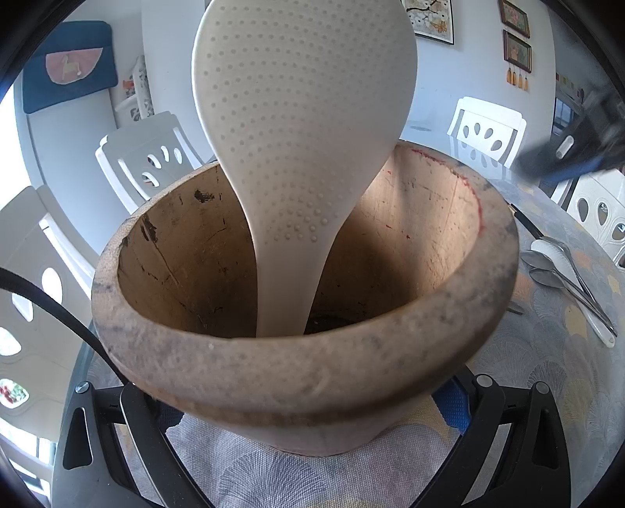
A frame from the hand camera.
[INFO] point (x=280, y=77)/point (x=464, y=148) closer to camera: Point (x=280, y=77).
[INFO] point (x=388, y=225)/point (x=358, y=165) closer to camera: Point (x=358, y=165).
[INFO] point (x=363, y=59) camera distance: 4.8 centimetres.
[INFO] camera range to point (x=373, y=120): 6.0 centimetres.
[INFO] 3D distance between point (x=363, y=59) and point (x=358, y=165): 3.3 centimetres.
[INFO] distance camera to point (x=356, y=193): 7.0 centimetres.
